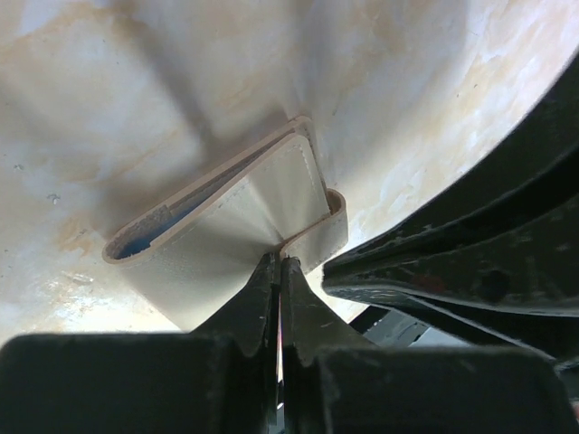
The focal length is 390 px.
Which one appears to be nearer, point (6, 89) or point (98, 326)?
point (6, 89)

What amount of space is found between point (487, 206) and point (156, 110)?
0.09m

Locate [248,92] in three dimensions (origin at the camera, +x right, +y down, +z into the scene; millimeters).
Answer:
(-13, -38, 119)

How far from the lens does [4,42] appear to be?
0.251 ft

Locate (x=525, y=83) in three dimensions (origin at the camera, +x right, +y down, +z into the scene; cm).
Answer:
(13.5, -7.7, 22.6)

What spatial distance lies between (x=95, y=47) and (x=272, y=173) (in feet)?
0.20

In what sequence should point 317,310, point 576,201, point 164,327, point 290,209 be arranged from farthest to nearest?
point 164,327 > point 290,209 > point 317,310 > point 576,201

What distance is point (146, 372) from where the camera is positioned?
0.03 m

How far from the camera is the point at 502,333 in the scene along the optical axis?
118mm

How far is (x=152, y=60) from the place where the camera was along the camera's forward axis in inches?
3.78

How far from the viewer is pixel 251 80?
0.12 metres

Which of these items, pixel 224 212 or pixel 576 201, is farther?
pixel 224 212

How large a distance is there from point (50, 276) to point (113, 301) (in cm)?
2.7

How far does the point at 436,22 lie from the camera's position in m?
0.15

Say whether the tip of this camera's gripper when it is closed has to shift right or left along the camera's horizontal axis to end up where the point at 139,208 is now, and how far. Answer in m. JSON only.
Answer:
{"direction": "left", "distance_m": 0.042}

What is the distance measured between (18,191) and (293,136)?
0.08 meters

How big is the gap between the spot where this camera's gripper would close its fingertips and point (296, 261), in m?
0.01

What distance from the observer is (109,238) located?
0.12m

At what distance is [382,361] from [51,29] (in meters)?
0.09

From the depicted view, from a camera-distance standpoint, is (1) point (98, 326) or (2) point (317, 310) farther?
(1) point (98, 326)

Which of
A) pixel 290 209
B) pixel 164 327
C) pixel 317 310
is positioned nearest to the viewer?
pixel 317 310

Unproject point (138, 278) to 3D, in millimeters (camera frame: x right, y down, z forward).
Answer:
(-48, 20, 122)

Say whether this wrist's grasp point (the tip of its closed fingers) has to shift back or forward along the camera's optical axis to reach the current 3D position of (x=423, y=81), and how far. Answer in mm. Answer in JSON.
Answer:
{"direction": "forward", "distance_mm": 19}

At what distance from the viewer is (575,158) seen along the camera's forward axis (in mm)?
75

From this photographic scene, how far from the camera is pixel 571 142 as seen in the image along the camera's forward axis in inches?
2.94

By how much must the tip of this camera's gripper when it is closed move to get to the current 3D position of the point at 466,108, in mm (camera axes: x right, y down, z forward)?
(95, -75, 53)
